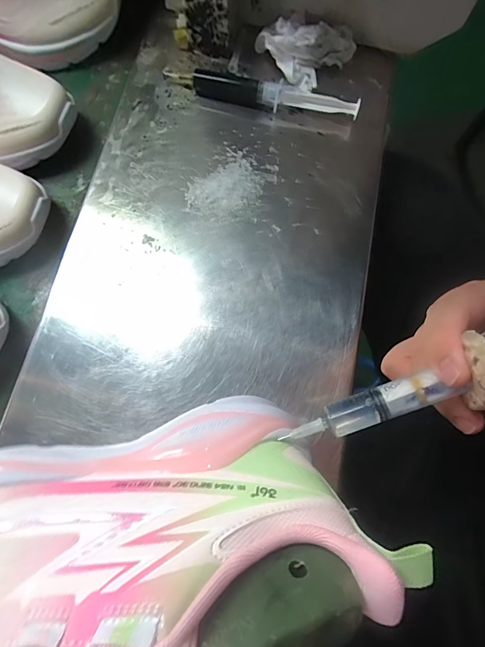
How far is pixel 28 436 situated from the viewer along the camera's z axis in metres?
0.243

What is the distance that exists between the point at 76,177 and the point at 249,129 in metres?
0.163

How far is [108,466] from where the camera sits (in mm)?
165

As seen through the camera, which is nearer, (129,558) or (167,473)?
(129,558)

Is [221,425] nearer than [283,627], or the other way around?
[283,627]

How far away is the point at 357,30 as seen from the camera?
31.9 centimetres

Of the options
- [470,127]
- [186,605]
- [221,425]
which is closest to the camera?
[186,605]

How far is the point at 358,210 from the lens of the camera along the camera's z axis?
297 mm

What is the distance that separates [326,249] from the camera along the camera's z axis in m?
0.285

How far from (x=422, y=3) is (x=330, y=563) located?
0.415 m

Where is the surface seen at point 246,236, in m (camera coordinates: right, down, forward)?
(0.003, -0.070, 0.287)

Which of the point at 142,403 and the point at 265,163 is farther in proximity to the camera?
the point at 265,163

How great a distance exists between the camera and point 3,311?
277 mm

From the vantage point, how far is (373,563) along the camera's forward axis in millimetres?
138

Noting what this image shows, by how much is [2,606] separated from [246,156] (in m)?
0.313

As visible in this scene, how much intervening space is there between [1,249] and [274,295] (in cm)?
21.9

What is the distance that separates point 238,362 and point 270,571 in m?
0.143

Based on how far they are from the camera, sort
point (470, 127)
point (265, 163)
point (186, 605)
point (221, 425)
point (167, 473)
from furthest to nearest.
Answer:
point (470, 127)
point (265, 163)
point (221, 425)
point (167, 473)
point (186, 605)

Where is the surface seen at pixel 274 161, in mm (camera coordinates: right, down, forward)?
(27, -137, 302)

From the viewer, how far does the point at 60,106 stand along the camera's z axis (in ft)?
0.992

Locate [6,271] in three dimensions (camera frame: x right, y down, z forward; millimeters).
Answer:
(-202, -45, 306)

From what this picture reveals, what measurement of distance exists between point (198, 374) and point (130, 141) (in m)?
0.207

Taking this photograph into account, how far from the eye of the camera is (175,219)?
0.287 m
